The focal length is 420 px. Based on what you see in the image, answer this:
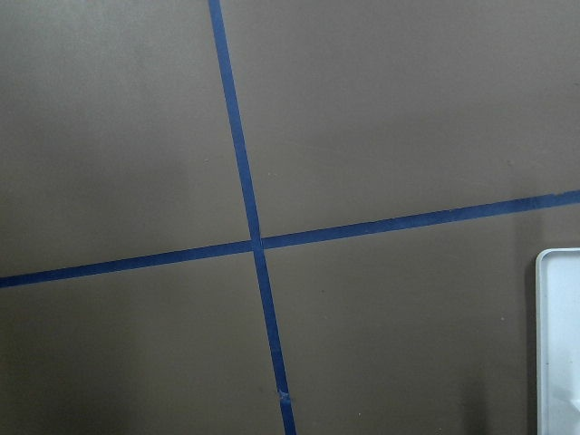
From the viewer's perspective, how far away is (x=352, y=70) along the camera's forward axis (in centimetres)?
33.3

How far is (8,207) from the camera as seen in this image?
40.1cm

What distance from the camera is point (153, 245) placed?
1.238 ft

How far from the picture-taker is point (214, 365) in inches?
14.83

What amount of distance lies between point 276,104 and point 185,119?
8.1 centimetres

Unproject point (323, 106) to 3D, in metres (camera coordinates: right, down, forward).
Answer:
(0.027, -0.091, 0.339)

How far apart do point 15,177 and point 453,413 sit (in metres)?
0.442

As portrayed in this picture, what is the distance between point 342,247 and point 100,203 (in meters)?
0.222

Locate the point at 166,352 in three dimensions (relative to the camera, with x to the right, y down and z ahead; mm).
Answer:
(-113, 120, 384)

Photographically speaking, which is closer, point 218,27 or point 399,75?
point 399,75

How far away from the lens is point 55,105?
383 mm

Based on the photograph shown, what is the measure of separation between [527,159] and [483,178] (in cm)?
3.4

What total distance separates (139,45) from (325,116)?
0.174 meters

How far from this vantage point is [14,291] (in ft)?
1.340

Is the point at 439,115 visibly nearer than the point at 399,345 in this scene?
Yes

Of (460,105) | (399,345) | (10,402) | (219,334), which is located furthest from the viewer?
(10,402)

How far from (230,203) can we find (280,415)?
0.625ft

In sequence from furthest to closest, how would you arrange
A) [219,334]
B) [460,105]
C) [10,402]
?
1. [10,402]
2. [219,334]
3. [460,105]

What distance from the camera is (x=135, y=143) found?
0.372m

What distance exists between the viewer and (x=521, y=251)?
32.2 centimetres

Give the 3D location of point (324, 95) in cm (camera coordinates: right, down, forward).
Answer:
(2.8, -10.0, 33.9)

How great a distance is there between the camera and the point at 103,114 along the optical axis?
37.5cm
